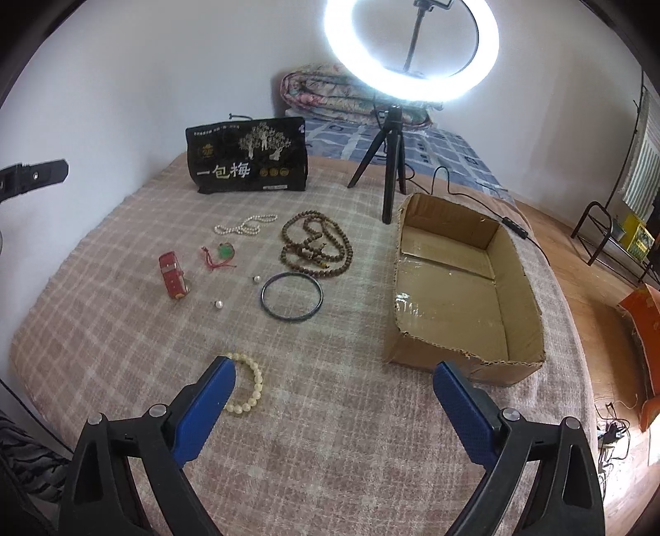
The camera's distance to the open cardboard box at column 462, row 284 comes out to 32 cm.
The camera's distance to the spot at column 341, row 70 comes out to 82 cm.
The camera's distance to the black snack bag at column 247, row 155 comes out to 41 cm.
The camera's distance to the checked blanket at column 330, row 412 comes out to 21 cm.
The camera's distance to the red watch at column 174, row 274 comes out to 25 cm.
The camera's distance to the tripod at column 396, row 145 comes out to 37 cm.
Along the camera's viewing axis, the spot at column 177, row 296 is 26 cm out.
